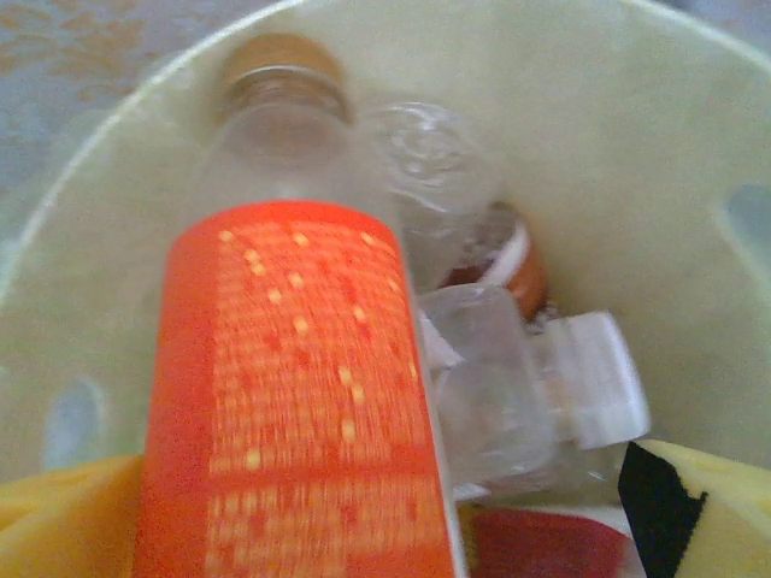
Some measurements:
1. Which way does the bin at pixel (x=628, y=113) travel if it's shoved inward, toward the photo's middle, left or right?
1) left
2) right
1
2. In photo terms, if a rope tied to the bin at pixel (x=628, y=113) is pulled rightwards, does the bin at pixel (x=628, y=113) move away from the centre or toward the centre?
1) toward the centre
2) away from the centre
2
